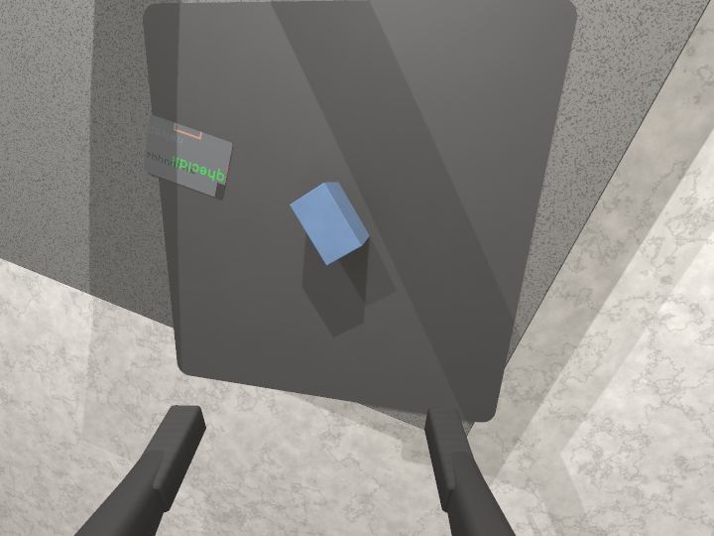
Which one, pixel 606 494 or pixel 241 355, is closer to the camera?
pixel 241 355

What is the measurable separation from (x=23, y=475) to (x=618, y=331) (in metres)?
2.614

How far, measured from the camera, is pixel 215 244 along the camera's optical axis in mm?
333

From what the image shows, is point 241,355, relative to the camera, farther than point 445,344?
Yes

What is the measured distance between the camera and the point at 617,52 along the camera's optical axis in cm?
24.2

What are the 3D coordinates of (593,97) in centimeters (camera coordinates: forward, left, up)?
(25.2, -18.2, 13.1)

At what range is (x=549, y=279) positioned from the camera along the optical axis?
0.292 metres

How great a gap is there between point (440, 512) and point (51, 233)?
1461 millimetres

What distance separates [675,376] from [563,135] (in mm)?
1139

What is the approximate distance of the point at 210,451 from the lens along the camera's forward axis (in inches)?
53.34

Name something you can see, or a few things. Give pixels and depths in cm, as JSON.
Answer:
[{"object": "block", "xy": [330, 221], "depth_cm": 25.5}, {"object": "card", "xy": [186, 156], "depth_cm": 31.3}]

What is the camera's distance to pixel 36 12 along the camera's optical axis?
305 mm

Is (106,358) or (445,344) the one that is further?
(106,358)

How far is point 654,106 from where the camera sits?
81.2 cm

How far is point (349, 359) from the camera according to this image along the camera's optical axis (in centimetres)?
34.3

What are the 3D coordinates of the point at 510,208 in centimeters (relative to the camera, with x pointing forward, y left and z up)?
(27.9, -13.0, 5.0)

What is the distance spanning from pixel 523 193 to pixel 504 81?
0.088 m

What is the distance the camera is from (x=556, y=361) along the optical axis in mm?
1019
